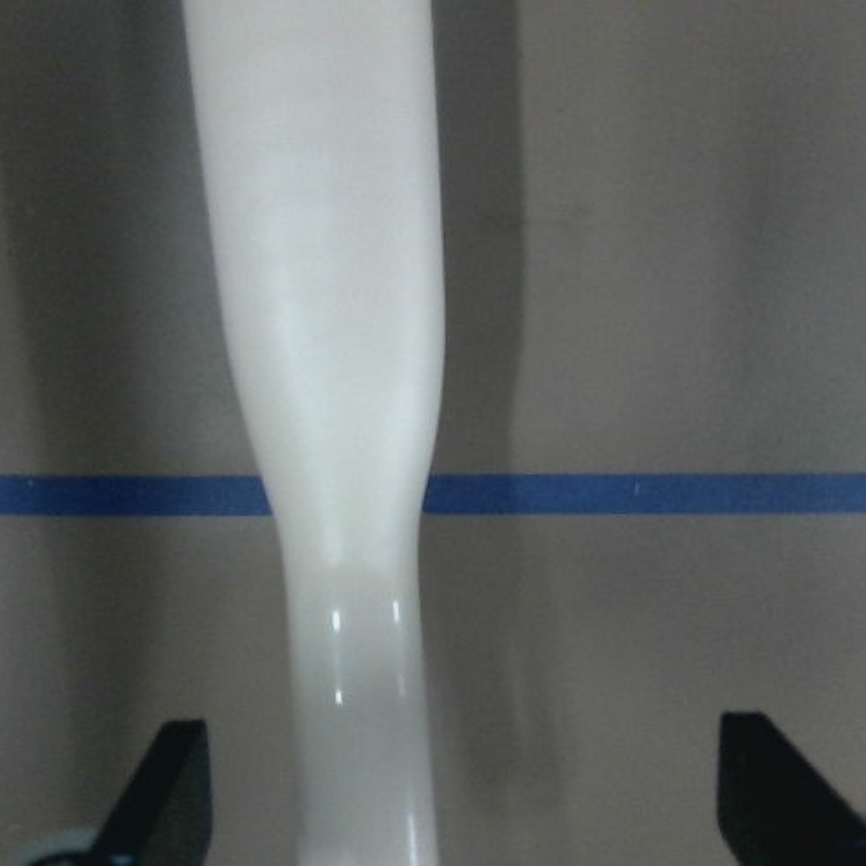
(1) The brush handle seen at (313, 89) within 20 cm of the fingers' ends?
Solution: yes
